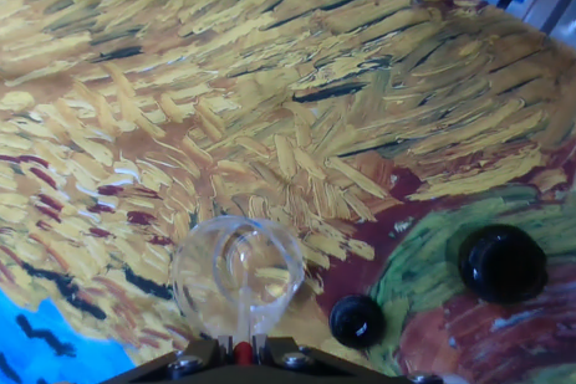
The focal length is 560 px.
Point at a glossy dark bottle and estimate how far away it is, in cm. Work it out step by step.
Pixel: (500, 254)
Opposite edges: (499, 226), (505, 304)
Size in pixels = √((505 − 499)² + (304 − 226)²) = 78 px
Physical size ≈ 5.1 cm
Depth = focal length × physical size ÷ size in pixels = 560 × 5.1 ÷ 78 = 36.6 cm
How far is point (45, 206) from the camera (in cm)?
53.1
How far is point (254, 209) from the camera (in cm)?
49.3
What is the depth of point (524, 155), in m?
0.453
